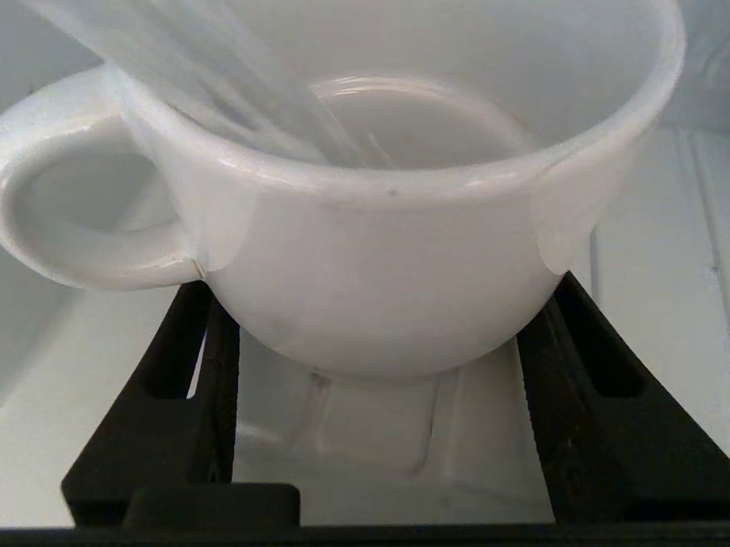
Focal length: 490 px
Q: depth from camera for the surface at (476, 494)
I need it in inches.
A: 4.2 inches.
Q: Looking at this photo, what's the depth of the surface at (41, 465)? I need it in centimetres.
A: 11.4 centimetres.
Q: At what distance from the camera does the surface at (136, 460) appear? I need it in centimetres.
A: 7.1 centimetres.
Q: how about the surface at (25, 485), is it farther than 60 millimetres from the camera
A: Yes.
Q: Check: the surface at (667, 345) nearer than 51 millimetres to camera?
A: No.
